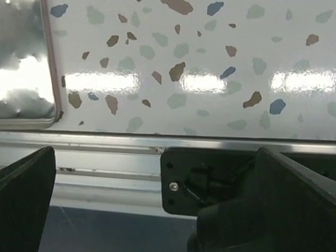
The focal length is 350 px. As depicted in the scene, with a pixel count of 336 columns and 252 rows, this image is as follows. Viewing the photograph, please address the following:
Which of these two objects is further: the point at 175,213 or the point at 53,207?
the point at 53,207

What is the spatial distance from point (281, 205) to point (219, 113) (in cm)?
21.1

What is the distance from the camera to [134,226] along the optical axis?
15.13 inches

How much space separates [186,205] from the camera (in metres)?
0.355

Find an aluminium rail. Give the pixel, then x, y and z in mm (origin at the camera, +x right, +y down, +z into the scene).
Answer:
[90,153], at (-83, 30, 370)

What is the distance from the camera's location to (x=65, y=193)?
39.0cm

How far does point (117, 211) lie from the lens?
1.257ft

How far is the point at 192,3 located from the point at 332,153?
0.184 metres

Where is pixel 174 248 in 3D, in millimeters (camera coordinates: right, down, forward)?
(7, 133, 381)

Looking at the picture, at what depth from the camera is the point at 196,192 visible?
34.8cm

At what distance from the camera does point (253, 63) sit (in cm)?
30.6

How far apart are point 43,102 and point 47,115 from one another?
0.015 m

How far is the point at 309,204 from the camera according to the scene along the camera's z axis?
99mm

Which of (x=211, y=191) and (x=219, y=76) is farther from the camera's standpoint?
(x=211, y=191)

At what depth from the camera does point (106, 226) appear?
392 mm

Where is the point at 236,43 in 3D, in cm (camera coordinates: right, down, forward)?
(6.0, -7.2, 30.3)

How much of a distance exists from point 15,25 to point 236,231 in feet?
0.938
